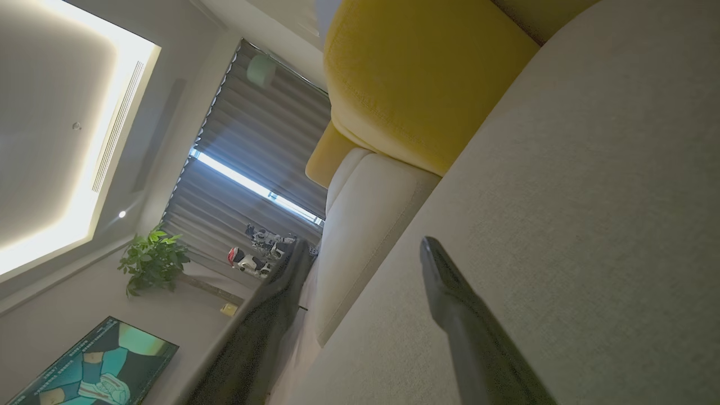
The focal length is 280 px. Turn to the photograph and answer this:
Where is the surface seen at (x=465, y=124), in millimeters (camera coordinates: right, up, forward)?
(212, 203, 557)

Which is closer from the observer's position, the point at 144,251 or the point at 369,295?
the point at 369,295

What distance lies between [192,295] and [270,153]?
206.7cm

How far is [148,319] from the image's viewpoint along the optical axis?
284.9 cm

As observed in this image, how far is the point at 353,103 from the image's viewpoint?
0.567m

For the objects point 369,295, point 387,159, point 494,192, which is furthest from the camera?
point 387,159

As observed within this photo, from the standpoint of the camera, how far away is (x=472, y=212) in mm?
310

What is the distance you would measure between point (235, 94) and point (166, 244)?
2.049 metres

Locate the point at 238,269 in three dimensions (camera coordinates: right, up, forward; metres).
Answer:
(-1.701, -0.617, 3.853)

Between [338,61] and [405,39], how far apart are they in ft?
0.429

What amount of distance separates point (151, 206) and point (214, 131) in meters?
1.371

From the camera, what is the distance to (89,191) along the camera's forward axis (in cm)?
279.8

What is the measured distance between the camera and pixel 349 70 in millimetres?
524

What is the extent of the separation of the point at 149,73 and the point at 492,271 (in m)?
3.504

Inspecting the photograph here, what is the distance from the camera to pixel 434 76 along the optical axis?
1.709ft

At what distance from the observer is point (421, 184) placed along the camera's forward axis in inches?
26.78

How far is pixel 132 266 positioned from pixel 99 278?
0.331m

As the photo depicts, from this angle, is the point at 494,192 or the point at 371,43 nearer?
the point at 494,192

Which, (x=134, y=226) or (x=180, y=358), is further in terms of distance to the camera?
(x=134, y=226)

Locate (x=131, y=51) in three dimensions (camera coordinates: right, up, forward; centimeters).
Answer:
(-204.0, 154.5, 235.7)

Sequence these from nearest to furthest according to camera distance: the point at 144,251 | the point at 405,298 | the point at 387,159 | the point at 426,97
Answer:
1. the point at 405,298
2. the point at 426,97
3. the point at 387,159
4. the point at 144,251

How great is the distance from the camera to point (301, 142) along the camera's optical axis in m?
3.694

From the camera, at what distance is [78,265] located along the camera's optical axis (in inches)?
115.14
